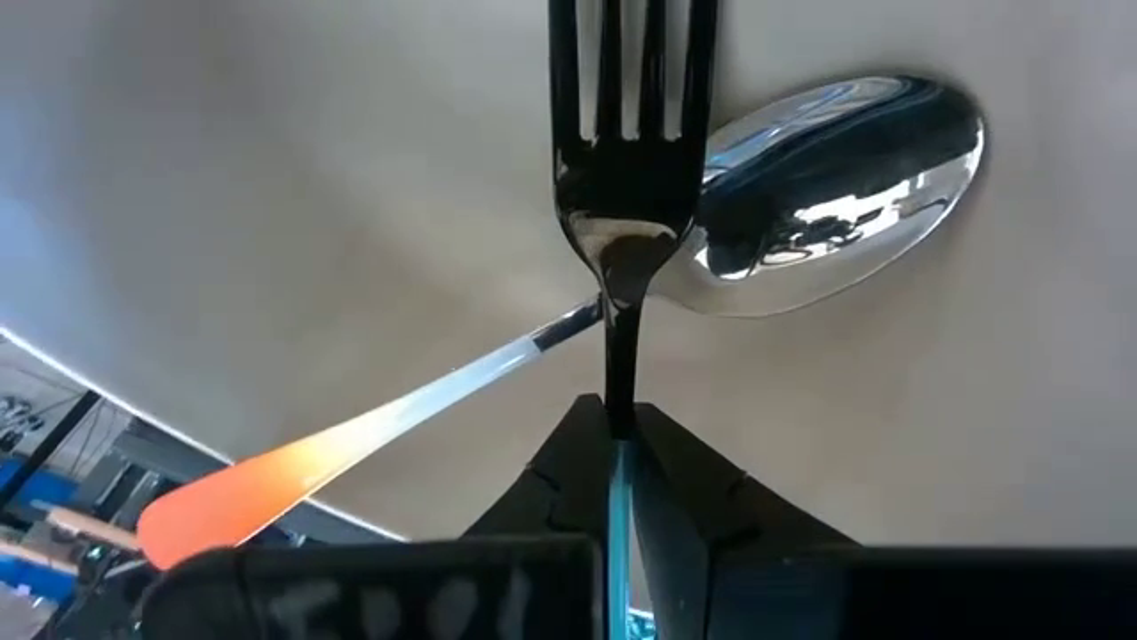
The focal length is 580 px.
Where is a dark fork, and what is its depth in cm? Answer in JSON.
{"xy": [626, 180], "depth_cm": 9.4}
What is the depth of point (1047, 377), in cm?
12.7
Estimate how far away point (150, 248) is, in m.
0.103
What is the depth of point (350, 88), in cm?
11.0
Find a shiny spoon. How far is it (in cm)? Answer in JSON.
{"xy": [752, 267], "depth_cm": 11.6}
